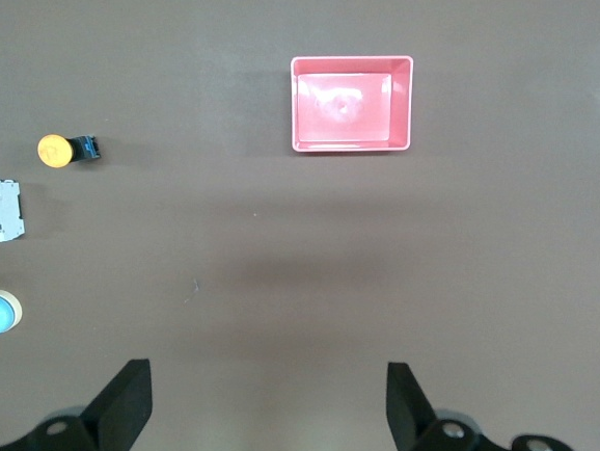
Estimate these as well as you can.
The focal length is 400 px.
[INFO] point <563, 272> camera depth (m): 0.610
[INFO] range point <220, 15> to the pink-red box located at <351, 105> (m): 0.207
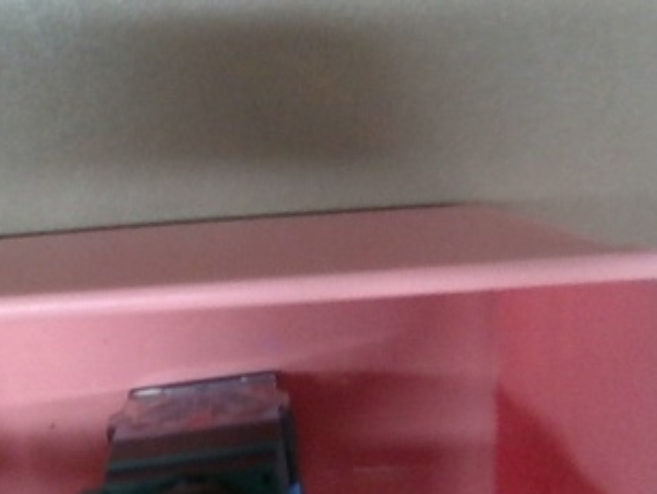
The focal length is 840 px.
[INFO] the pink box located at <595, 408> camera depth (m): 0.149
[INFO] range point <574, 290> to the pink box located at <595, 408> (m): 0.021
